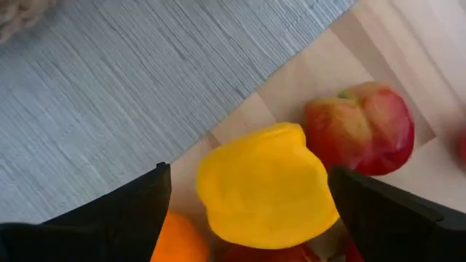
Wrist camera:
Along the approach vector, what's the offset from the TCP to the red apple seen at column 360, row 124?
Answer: Roughly 0.038 meters.
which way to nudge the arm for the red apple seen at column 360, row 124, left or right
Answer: I'm going with right.
